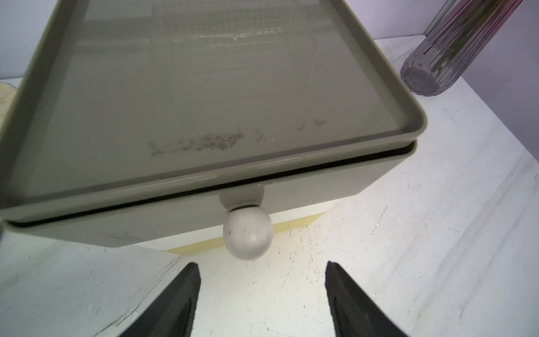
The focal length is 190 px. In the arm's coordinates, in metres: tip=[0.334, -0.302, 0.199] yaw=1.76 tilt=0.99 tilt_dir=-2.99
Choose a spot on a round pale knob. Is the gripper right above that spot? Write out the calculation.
Round pale knob: pixel (248, 234)
Spot straight below the gripper: (257, 278)
Offset right in the image ≈ -0.009 m
Offset up in the image ≈ 0.017 m
Image right, in the arm's axes = (cos(yaw), sin(yaw)) = (cos(1.76), sin(1.76)) = (-0.188, 0.982)
Image up, in the arm's axes = (-sin(yaw), cos(yaw)) = (-0.982, -0.188)
Move = offset right · image right + offset up · image up = -0.009 · (-0.188, 0.982) + 0.017 · (-0.982, -0.188) = (-0.015, -0.012) m
Goal = tip + move = (0.334, -0.302) + (-0.015, -0.012) = (0.319, -0.314) m
Distance to move = √((-0.015)² + (-0.012)²) = 0.019 m
Lined up (within 0.02 m)? 0.019 < 0.02, so yes
